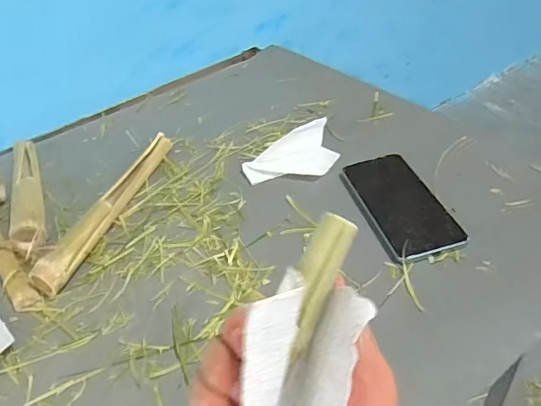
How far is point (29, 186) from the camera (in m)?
0.593
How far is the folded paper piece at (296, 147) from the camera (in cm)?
60.0
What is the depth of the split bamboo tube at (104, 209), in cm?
56.8
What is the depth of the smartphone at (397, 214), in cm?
52.8
